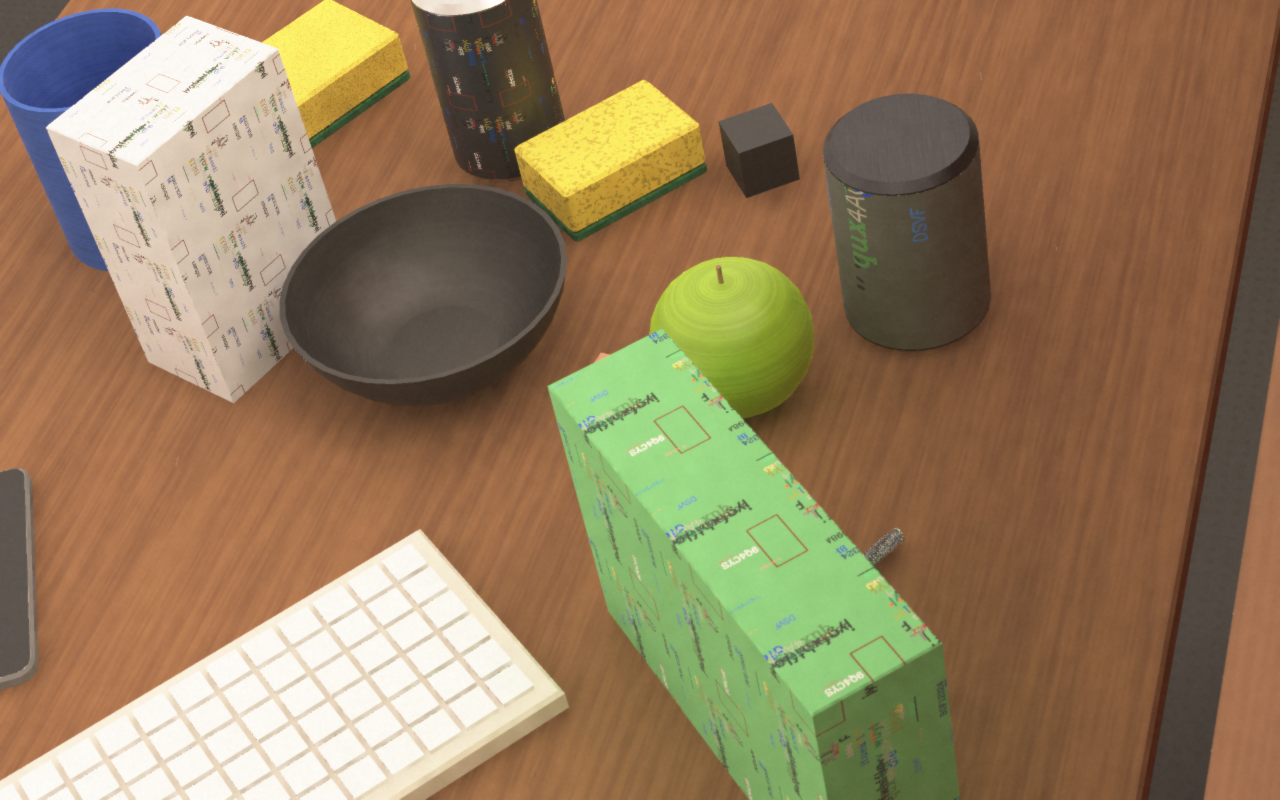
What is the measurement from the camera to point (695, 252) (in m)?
1.23

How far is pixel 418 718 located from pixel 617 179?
0.35 m

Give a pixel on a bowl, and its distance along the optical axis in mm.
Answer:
(426, 293), 1227 mm

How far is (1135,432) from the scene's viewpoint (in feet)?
3.55

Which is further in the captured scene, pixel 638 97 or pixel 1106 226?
pixel 638 97

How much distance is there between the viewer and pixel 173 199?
3.654 feet

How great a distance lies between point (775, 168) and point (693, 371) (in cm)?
32.1

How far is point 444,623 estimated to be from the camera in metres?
1.05

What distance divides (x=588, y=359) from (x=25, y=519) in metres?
0.29

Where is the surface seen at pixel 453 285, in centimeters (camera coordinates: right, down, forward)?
(-9.9, -6.1, 122.7)

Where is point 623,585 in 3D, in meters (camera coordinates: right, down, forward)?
(-0.007, 0.081, 1.001)

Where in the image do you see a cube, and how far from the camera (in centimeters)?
(759, 150), 123.0 centimeters

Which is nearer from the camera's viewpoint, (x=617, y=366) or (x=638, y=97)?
(x=617, y=366)

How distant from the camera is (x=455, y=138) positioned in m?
1.28

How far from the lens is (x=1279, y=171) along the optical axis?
2.59 metres

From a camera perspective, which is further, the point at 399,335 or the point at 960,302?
the point at 399,335

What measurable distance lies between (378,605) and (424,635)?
3.1 centimetres

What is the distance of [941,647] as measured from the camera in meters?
0.83

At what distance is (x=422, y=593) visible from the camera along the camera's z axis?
3.485ft
